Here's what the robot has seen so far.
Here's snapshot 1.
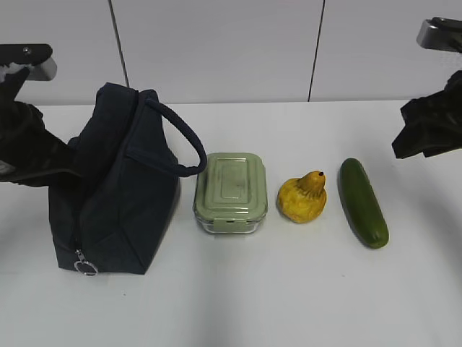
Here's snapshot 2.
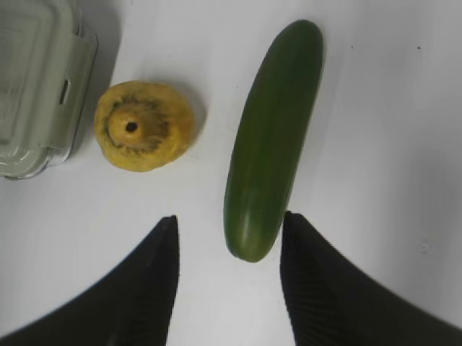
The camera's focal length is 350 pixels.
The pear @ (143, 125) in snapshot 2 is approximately 73 millimeters in width.
